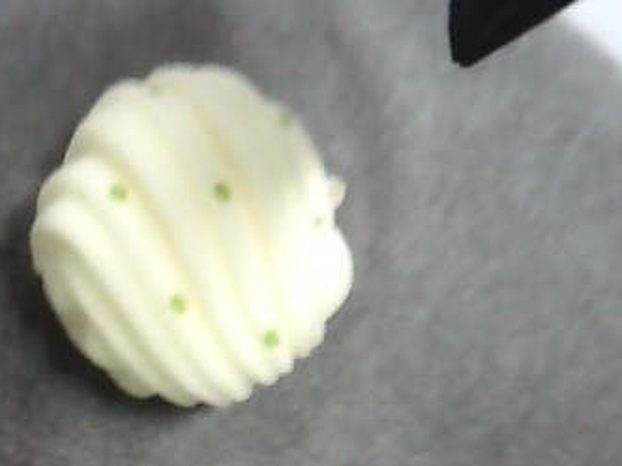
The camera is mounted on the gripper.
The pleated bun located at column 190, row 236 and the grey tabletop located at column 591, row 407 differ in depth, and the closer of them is the pleated bun.
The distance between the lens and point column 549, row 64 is 18 centimetres.
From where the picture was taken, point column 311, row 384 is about 16 centimetres away.
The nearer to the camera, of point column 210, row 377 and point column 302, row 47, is point column 210, row 377.
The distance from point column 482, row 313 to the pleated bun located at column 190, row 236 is 7 centimetres.
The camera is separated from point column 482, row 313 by 17 centimetres.
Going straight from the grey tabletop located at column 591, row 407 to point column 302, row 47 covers 9 centimetres.
